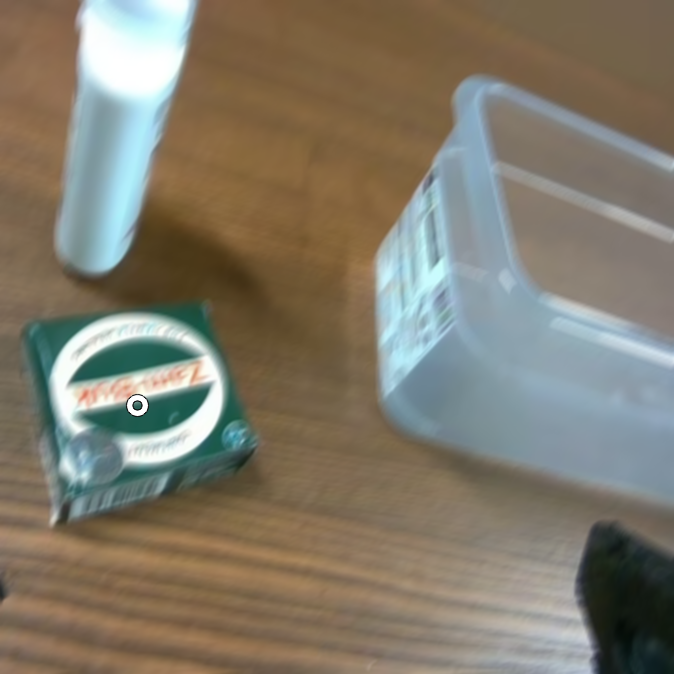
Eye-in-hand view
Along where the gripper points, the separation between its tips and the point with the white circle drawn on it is 9 centimetres.
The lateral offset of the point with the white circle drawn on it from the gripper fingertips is 5 centimetres to the left.
